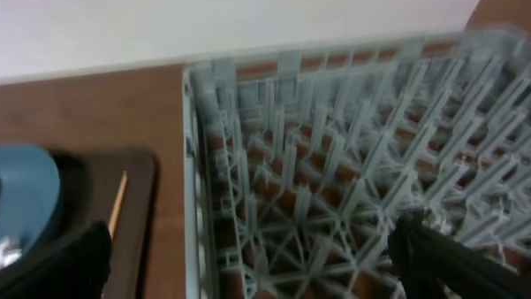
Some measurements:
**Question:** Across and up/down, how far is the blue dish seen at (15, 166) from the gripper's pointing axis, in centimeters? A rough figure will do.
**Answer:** 31 centimeters to the left, 12 centimeters down

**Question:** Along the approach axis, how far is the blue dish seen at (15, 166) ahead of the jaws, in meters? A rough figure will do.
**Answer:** 0.26 meters

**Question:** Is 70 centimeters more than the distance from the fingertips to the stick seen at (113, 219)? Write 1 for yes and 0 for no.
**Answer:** 1

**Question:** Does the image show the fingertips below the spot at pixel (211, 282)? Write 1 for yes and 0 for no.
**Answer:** 0

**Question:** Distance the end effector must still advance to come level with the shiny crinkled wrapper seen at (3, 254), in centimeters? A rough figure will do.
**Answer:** 15 centimeters

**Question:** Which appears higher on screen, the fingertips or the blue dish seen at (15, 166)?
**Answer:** the blue dish seen at (15, 166)

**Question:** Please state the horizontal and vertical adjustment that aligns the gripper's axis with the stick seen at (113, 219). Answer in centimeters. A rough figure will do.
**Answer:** 16 centimeters to the left, 17 centimeters down

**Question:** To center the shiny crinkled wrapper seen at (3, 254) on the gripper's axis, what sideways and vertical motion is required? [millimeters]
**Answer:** 260 millimeters to the left, 168 millimeters down

